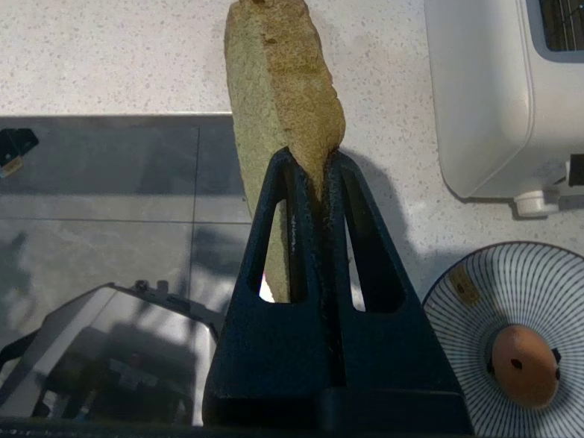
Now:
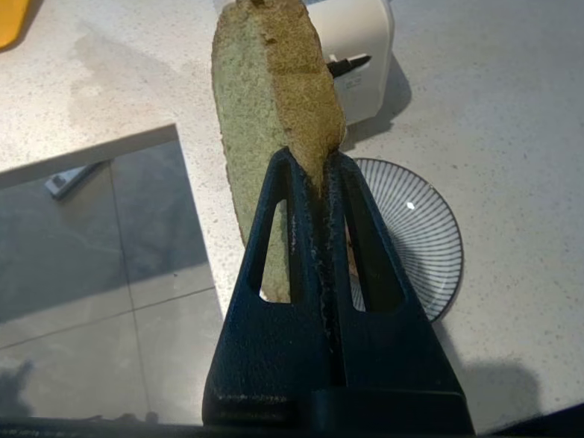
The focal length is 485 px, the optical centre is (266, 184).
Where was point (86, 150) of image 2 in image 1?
[215, 116]
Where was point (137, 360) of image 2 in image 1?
[186, 272]
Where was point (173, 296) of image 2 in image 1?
[236, 220]
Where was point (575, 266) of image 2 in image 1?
out of view
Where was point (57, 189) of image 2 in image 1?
hidden
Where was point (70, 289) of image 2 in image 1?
[138, 182]
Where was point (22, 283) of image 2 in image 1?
[93, 162]
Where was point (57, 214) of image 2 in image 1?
hidden
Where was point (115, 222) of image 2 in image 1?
[196, 127]
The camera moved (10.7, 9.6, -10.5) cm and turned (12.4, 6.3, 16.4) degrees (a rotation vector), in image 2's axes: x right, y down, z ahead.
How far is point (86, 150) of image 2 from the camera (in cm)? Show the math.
In image 1: (215, 116)
Lens distortion: small
With the camera's turn undone = (215, 116) rotated by (-12.4, -6.3, -16.4) degrees = (159, 245)
Parallax in y = 245 - 150 = 95 px
Pixels from centre = 245 - 184 = 61 px
Depth = (focal length · move down - pixels from centre · move ahead) / parallax = (485 · 9.6 - 61 · (-10.5)) / 95 = (4656 - (-640.5)) / 95 = 5296.5 / 95 = 55.8 cm
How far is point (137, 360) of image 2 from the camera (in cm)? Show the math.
In image 1: (186, 272)
Lens distortion: small
With the camera's turn undone = (186, 272) rotated by (-12.4, -6.3, -16.4) degrees = (170, 418)
Parallax in y = 418 - 360 = 58 px
Pixels from centre = 418 - 184 = 234 px
Depth = (focal length · move down - pixels from centre · move ahead) / parallax = (485 · 9.6 - 234 · (-10.5)) / 58 = (4656 - (-2457)) / 58 = 7113 / 58 = 122.6 cm
